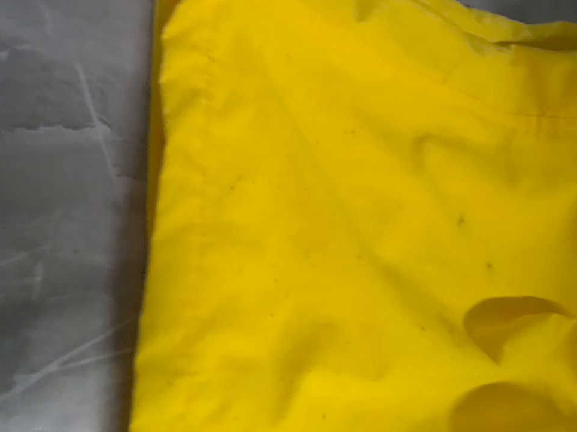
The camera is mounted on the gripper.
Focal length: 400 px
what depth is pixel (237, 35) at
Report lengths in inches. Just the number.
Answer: 6.5
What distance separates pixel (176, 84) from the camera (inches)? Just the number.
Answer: 5.6
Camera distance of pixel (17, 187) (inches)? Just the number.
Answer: 4.4
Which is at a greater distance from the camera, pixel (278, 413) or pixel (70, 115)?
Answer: pixel (278, 413)
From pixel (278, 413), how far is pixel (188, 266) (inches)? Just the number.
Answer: 2.8
